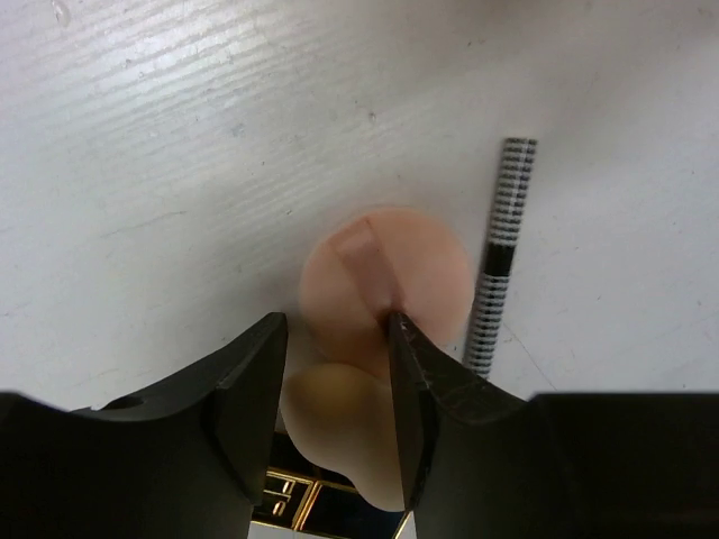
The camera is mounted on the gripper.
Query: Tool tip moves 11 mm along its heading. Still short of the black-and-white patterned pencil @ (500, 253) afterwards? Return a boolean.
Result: True
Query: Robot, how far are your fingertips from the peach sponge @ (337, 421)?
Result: My estimate: 33 mm.
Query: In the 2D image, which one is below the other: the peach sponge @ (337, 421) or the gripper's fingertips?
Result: The peach sponge @ (337, 421) appears below the gripper's fingertips in the 2D image.
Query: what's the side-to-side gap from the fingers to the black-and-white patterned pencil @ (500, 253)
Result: Maybe 58 mm right.
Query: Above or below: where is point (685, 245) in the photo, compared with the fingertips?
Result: Point (685, 245) appears above the fingertips in the photo.
